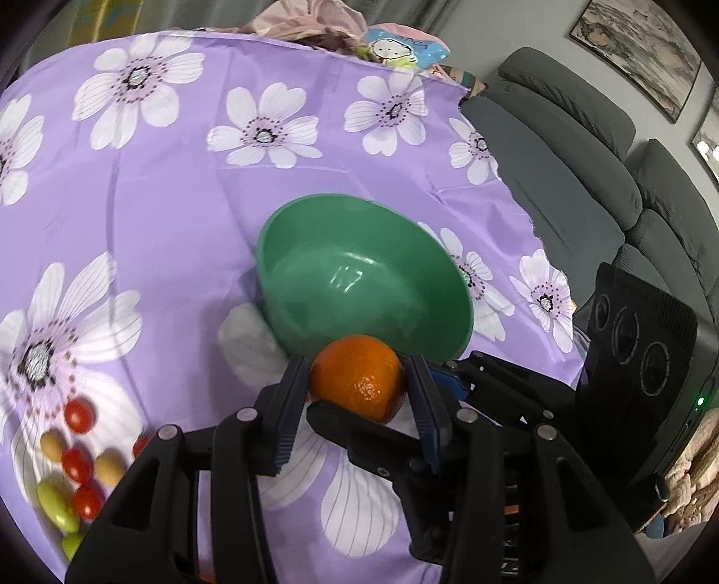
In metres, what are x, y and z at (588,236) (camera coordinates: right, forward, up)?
(0.626, 0.552, 0.159)

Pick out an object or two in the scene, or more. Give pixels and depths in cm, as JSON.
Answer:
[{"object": "orange", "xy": [357, 378], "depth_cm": 10.4}, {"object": "green bowl", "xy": [360, 274], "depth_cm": 32.6}]

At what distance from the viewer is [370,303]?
1.010 ft

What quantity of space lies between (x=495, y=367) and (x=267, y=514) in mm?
187

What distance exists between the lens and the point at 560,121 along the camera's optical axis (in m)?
0.597

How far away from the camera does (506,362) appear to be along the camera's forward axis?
150 mm

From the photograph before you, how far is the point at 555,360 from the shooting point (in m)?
0.432

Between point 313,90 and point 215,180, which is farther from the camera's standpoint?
point 313,90

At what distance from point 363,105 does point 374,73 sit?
3.41 inches

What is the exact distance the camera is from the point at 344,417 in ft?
0.311

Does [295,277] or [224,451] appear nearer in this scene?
[224,451]

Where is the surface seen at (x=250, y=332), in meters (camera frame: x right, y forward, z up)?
(-0.086, 0.201, -0.029)

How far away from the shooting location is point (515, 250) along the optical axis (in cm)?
58.7

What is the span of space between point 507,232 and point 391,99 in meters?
0.410

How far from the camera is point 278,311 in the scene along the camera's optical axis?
0.569 feet

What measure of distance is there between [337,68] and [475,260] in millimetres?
502

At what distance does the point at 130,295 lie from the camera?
0.184 metres

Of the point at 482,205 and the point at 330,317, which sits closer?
the point at 330,317
